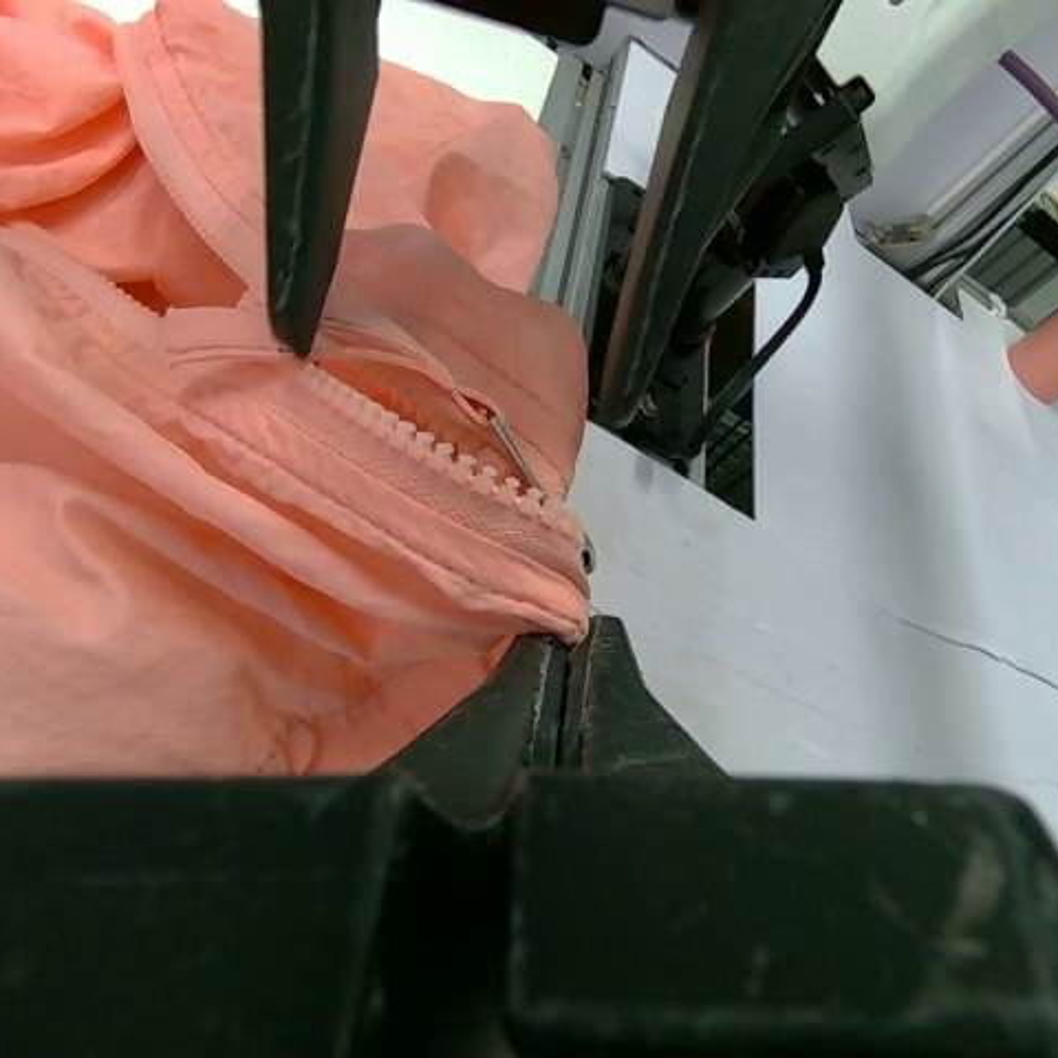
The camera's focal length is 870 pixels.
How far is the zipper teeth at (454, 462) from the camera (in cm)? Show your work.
Real span ≈ 4.8 cm
Edges: (299, 375), (578, 531)
Apparent span = √((578 − 299)² + (531 − 375)²) = 320 px
Distance from the camera = focal length × real span ÷ apparent span = 870 × 4.8 ÷ 320 = 13.1 cm
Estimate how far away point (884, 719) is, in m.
0.42
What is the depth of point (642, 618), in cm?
35.9
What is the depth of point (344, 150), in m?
0.13
